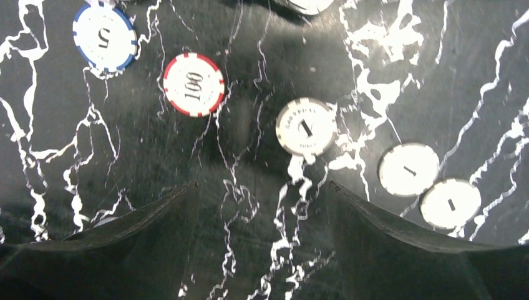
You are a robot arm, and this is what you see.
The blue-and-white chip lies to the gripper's left.
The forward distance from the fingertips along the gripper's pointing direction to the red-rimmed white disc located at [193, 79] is 66 mm.
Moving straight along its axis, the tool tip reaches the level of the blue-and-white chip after 82 mm.
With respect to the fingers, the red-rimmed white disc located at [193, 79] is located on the left.
